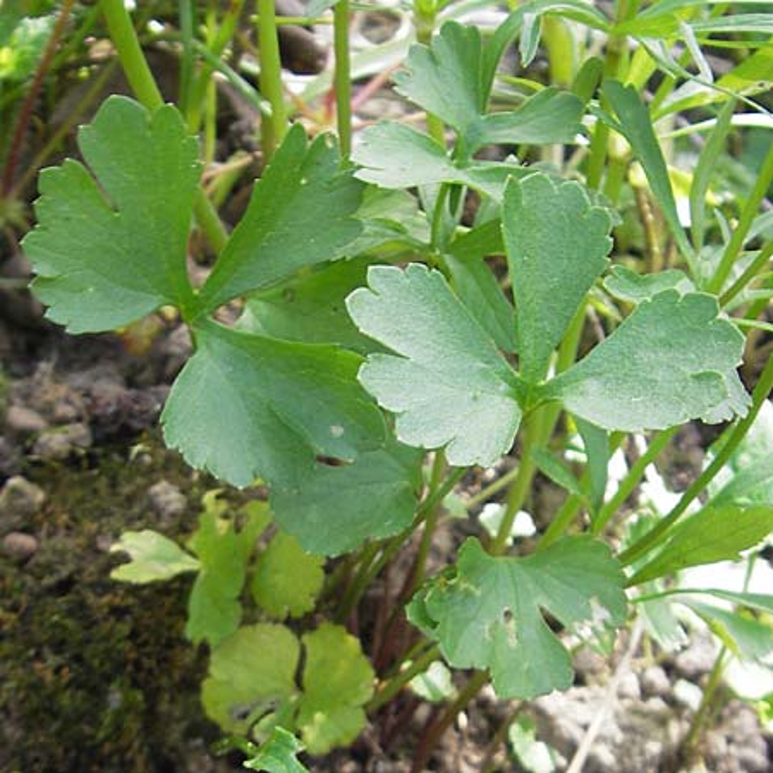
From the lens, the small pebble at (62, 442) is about 12.1 in away.
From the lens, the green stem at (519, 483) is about 11.1 in away.
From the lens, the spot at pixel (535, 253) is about 9.0 in away.
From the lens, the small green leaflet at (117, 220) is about 9.6 in away.
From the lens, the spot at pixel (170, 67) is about 14.0 in away.
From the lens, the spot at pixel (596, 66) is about 10.2 in away.
